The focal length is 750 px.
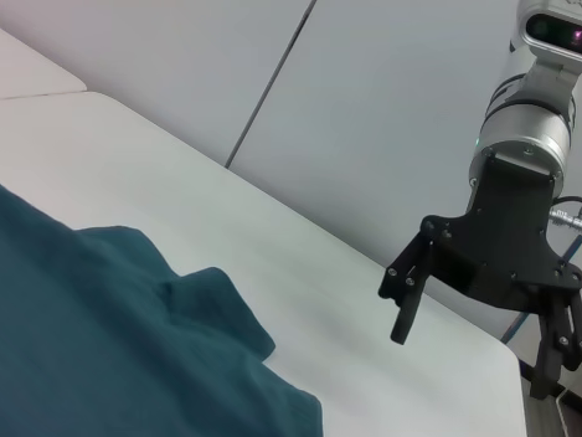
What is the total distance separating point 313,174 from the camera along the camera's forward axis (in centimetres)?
88.5

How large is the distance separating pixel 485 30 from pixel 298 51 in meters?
0.206

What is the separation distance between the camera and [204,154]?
90.0 cm

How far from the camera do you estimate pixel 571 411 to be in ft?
10.437

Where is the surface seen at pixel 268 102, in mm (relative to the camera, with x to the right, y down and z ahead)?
(-26, -135, 882)

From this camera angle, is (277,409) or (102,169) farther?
(102,169)

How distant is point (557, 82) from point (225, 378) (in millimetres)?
318

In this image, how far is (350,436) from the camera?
1.704 ft

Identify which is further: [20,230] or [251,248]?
[251,248]

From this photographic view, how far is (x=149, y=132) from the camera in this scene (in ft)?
2.857

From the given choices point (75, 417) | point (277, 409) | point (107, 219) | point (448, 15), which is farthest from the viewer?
point (448, 15)

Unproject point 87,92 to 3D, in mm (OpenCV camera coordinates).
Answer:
(-234, -145, 879)

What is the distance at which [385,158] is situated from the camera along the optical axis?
0.858 meters

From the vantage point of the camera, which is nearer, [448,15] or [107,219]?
[107,219]

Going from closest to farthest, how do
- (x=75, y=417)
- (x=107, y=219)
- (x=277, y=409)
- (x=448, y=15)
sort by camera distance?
(x=75, y=417)
(x=277, y=409)
(x=107, y=219)
(x=448, y=15)

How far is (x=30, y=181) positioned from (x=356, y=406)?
31.2cm

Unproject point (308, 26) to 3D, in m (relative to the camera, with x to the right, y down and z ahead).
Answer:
(0.020, -0.215, 0.851)

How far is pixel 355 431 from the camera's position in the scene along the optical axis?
53.0 cm

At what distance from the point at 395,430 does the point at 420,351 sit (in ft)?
0.530

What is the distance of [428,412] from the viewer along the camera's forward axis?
0.613 meters

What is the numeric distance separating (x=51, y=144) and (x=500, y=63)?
46.0 centimetres

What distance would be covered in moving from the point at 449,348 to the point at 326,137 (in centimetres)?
27.7

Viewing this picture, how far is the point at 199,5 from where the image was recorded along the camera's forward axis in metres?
0.879
